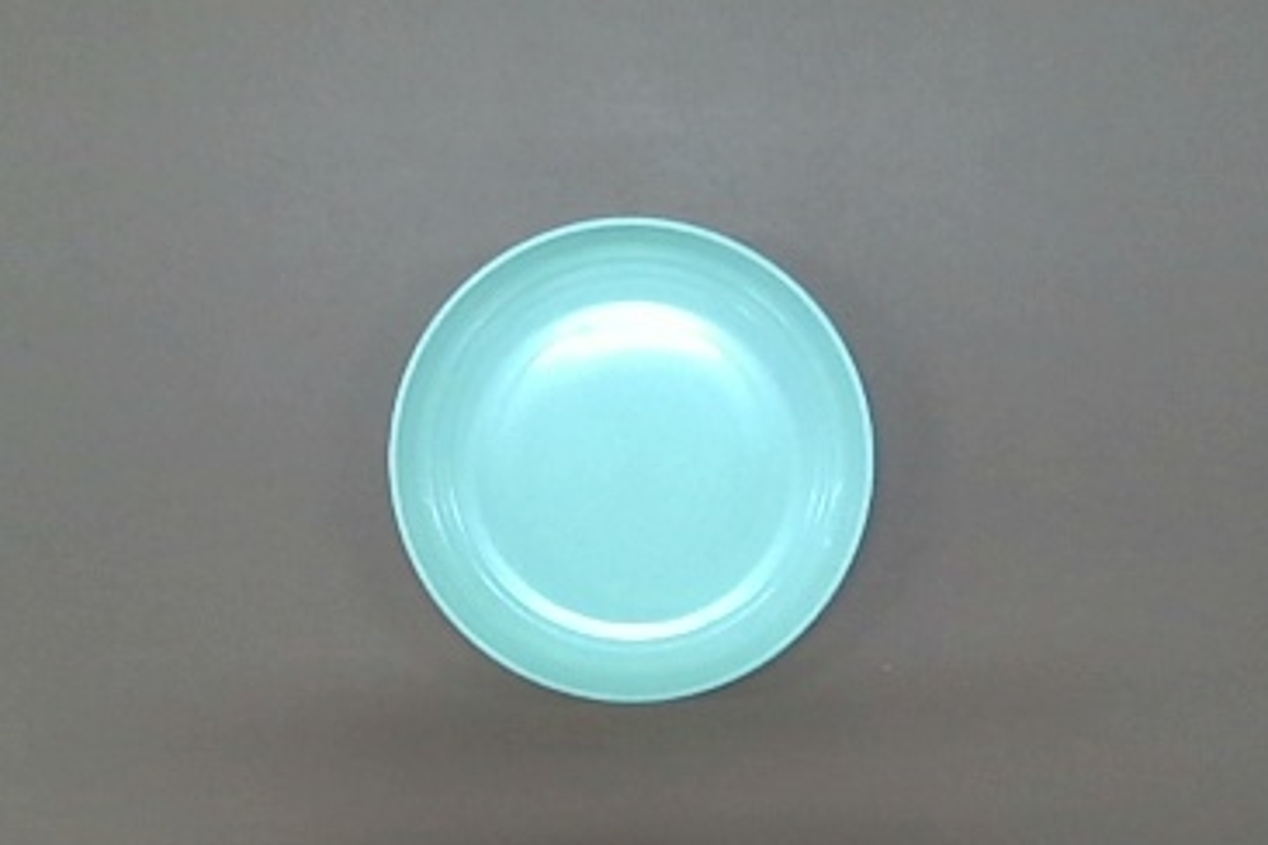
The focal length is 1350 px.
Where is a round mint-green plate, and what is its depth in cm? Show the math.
Position in the image: (628, 455)
Opposite edges: (630, 219), (630, 701)
Apparent span = 701 - 219 = 482 px
True span ~ 19.6 cm
Depth = focal length * true span / apparent span = 1350 * 19.6 / 482 = 54.9 cm
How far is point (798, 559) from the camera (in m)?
0.563
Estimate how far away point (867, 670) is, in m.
0.583
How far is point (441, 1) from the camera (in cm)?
54.5
